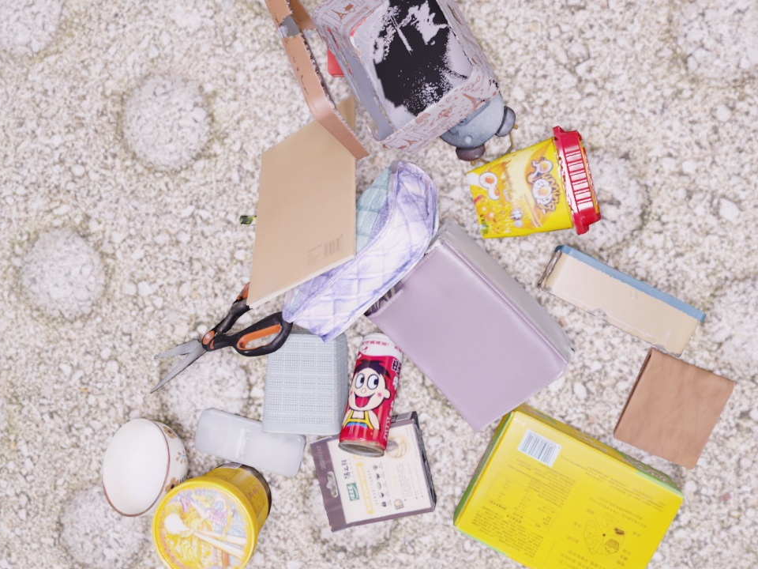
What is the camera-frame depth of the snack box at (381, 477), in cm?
85.9
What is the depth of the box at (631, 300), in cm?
79.8
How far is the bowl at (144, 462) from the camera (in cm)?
87.7
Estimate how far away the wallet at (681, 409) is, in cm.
83.3
